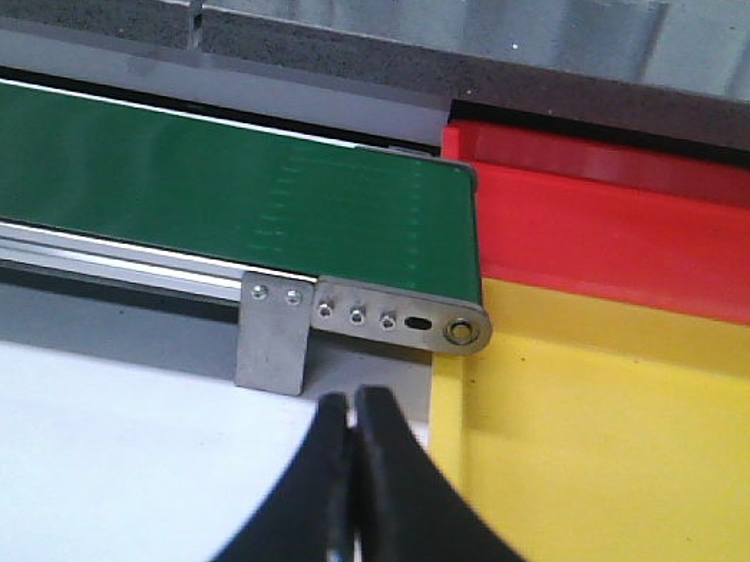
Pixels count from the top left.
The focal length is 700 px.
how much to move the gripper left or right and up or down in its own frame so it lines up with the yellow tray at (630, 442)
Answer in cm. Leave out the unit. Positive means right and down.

13.5, 14.1

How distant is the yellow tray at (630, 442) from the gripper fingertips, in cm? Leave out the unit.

28.0

